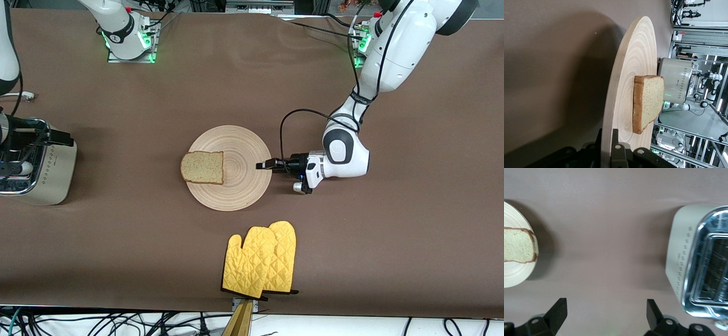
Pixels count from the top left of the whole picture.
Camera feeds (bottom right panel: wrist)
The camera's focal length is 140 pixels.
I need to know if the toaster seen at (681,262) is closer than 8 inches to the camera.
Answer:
No
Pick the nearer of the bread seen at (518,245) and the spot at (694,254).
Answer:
The spot at (694,254) is closest.
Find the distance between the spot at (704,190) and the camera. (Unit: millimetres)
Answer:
The camera is 375 millimetres from the spot at (704,190).
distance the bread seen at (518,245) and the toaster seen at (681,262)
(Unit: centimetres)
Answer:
My estimate is 50.0 centimetres.
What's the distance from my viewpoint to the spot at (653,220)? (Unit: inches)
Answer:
Around 16.4 inches.
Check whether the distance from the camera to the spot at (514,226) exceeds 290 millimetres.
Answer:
Yes
